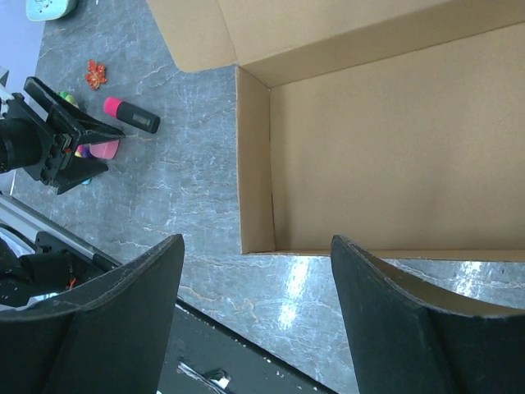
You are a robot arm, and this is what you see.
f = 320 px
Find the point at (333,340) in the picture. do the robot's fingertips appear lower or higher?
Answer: In the picture, the robot's fingertips appear higher than the point at (333,340).
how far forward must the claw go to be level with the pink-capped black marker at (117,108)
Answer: It's 311 mm.
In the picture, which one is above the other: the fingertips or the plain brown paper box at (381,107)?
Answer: The plain brown paper box at (381,107) appears above the fingertips in the picture.
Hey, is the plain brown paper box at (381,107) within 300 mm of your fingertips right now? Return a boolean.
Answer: True
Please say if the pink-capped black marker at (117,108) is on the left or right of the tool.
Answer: I'm going with left.
